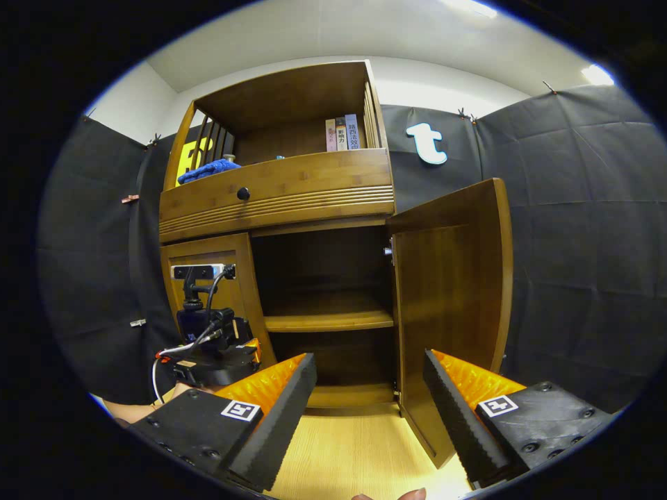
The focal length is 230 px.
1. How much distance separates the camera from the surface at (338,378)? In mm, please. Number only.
600
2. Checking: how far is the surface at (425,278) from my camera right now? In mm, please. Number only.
254
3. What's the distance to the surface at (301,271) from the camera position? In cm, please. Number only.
83.7
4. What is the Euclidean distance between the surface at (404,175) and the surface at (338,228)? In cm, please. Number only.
68.8
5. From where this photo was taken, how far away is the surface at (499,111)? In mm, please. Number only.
746
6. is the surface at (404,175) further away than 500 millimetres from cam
Yes.
